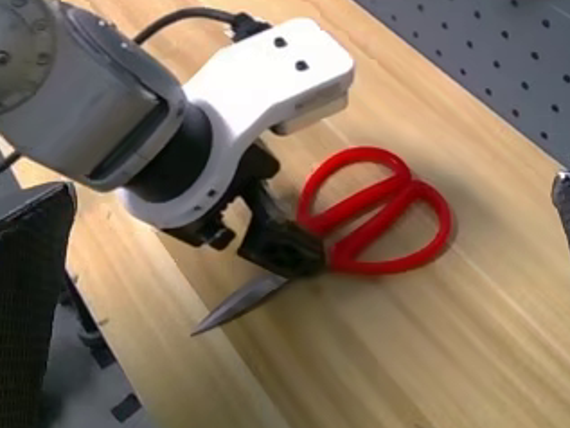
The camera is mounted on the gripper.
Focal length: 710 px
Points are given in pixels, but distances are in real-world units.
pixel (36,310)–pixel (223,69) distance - 24.8 cm
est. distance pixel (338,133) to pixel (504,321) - 16.2 cm
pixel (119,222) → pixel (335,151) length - 14.8 cm
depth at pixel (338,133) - 48.0 cm
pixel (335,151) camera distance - 47.2 cm
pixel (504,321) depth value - 39.8 cm
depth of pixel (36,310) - 8.7 cm
